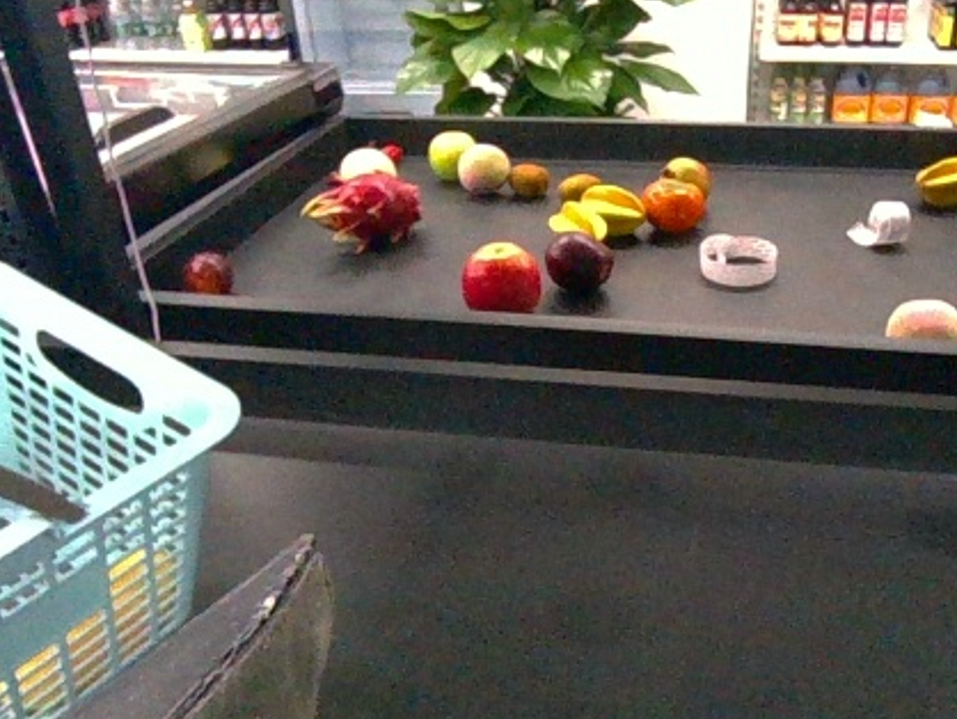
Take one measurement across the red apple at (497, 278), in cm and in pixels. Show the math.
Real size ≈ 9.1 cm
Edges: (463, 278), (541, 278)
Apparent size = 541 - 463 = 78 px
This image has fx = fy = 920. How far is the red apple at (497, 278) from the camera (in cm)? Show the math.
Distance from the camera = focal length * real size / apparent size = 920 * 9.1 / 78 = 107.3 cm
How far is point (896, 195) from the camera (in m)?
1.385
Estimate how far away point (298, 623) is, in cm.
8.9
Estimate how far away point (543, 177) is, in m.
1.412
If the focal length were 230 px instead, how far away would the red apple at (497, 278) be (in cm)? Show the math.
Distance from the camera = focal length * real size / apparent size = 230 * 9.1 / 78 = 26.8 cm
